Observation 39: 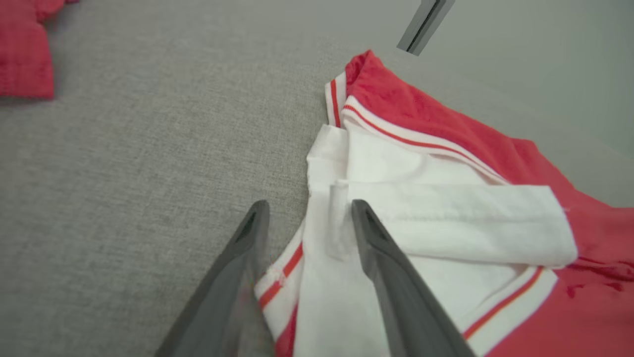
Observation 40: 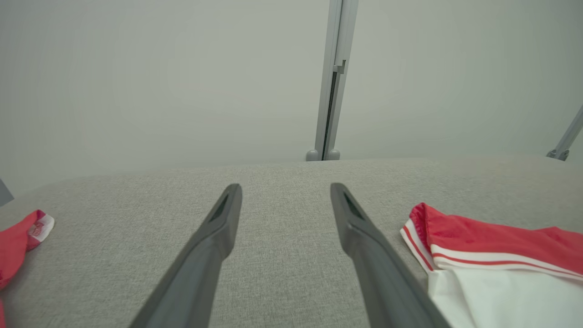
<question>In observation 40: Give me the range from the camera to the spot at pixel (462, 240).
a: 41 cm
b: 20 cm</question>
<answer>b</answer>
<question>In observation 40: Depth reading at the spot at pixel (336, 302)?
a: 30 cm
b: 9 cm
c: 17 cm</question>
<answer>c</answer>
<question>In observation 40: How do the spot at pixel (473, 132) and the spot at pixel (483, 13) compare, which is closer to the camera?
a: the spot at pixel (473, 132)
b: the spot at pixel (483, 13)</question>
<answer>b</answer>
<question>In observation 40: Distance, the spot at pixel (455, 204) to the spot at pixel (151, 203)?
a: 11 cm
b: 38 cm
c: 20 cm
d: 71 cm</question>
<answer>b</answer>
